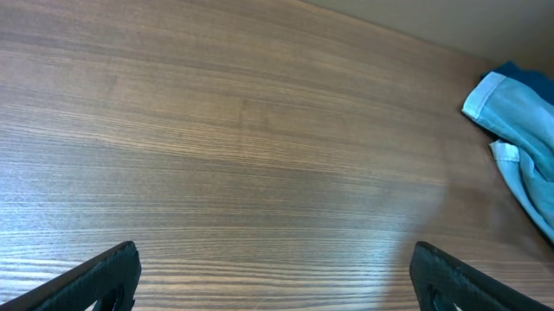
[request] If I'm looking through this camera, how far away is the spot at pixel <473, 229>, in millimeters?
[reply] 442 mm
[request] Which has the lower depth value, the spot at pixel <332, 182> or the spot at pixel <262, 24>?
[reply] the spot at pixel <332, 182>
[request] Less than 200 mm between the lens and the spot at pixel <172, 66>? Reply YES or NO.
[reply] NO
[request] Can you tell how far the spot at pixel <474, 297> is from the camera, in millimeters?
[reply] 66 mm
